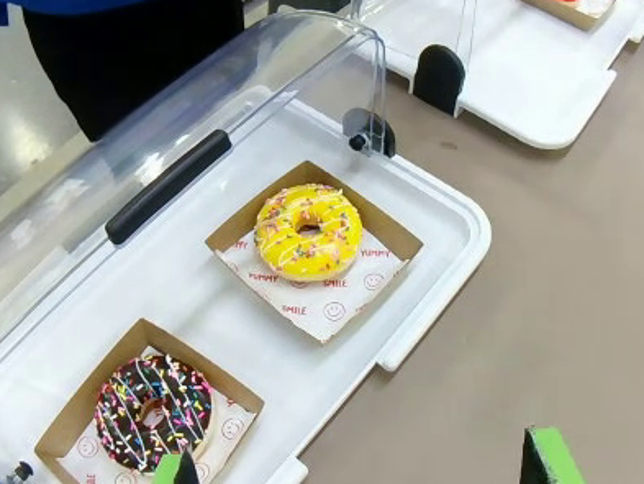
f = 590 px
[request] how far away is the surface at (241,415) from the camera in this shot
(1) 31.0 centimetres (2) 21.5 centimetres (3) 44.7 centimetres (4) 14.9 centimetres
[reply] 3
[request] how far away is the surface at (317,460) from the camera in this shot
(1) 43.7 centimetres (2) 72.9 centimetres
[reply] 1
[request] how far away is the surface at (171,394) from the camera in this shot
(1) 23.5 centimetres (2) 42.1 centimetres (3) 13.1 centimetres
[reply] 2
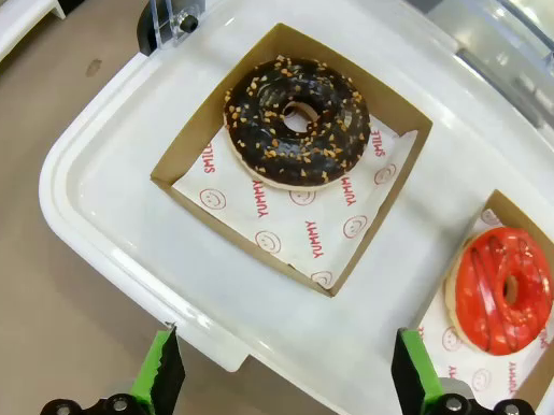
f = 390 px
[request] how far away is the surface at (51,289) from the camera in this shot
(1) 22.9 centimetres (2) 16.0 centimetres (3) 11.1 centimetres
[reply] 1
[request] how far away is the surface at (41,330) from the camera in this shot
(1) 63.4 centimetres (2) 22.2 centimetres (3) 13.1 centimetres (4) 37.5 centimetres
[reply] 2
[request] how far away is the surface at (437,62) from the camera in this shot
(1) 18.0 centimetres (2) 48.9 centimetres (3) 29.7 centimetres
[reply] 3
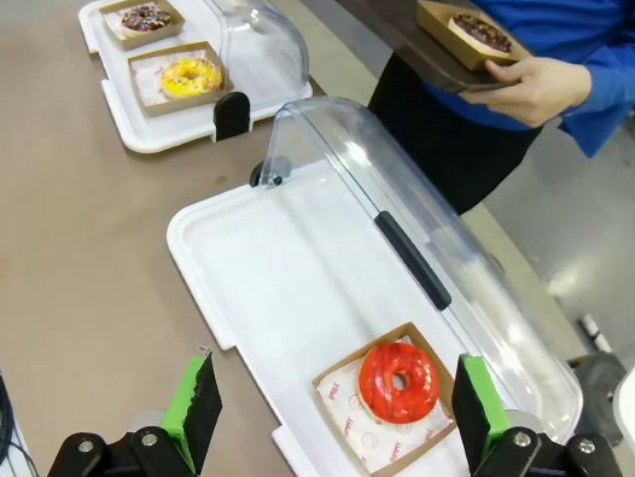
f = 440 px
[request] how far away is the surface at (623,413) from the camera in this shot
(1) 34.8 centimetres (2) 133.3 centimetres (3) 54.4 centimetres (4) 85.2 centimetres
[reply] 3
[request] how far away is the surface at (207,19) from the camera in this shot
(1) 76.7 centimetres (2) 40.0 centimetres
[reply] 1
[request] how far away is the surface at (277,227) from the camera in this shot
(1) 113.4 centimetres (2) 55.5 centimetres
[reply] 2
